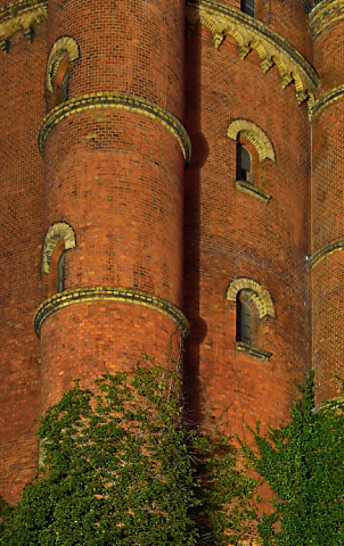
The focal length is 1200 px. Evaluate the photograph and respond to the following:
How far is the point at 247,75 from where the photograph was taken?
27.3 metres

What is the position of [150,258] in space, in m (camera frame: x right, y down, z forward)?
(-0.38, -0.25, 21.90)

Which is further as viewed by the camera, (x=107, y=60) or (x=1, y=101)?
(x=1, y=101)

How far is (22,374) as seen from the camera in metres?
24.6

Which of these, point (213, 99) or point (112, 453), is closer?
point (112, 453)

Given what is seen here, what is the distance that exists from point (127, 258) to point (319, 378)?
6653mm

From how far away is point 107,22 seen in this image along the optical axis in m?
23.3

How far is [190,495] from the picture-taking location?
2043cm

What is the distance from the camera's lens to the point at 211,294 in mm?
24749

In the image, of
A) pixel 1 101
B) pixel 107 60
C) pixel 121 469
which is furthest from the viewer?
pixel 1 101

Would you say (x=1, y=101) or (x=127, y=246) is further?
(x=1, y=101)

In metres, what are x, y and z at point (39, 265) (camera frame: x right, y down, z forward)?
(-2.75, -0.15, 25.14)

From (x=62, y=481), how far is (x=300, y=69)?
12946 mm

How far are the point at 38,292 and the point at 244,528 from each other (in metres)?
6.40

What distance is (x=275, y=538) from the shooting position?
2319 centimetres

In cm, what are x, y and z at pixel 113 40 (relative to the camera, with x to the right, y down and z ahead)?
(-110, -440, 2321)

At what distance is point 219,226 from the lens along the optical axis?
25.4 m

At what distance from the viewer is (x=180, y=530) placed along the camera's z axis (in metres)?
19.7

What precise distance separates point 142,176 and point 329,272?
20.5ft

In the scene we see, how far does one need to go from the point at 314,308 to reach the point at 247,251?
238 cm

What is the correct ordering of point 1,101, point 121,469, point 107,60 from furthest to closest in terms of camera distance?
1. point 1,101
2. point 107,60
3. point 121,469

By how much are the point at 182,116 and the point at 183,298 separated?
3.68 m

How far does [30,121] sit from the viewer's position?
26.5 metres
